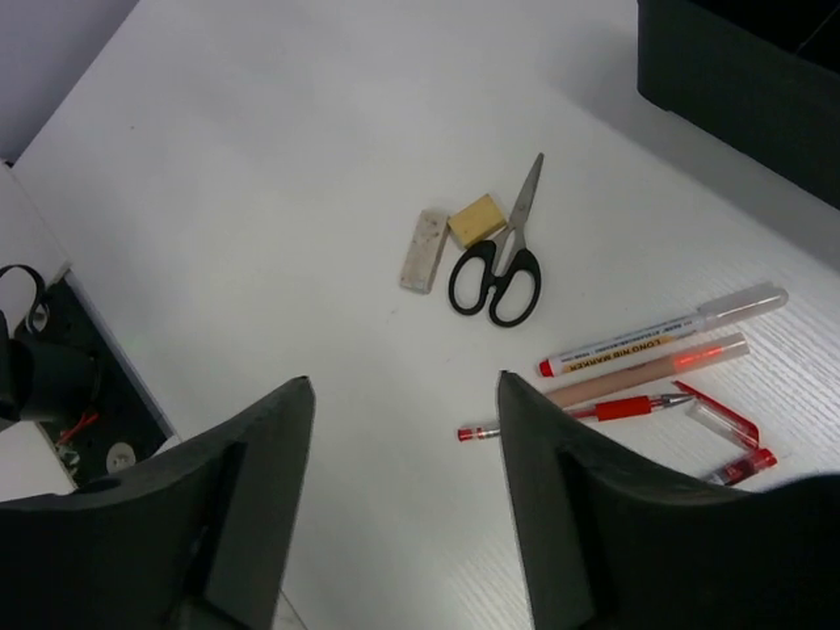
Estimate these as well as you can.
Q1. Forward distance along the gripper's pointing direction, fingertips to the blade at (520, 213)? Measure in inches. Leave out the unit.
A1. 7.3

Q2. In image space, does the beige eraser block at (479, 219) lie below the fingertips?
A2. no

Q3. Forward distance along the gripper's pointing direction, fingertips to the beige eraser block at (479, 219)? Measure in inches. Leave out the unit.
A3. 7.1

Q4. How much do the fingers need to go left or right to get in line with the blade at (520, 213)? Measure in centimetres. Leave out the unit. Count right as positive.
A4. 6.9

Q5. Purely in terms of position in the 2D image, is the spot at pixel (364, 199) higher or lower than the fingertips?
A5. higher

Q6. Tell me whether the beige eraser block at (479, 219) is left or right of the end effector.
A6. right

